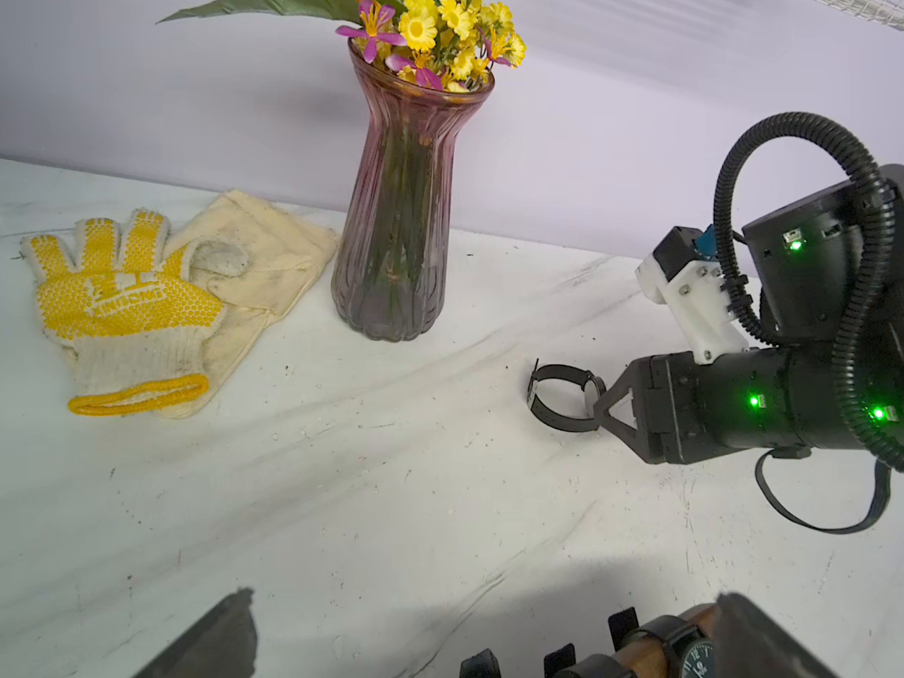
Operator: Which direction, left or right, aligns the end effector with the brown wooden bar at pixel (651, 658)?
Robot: right
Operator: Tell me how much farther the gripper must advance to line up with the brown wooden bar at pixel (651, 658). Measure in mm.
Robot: 87
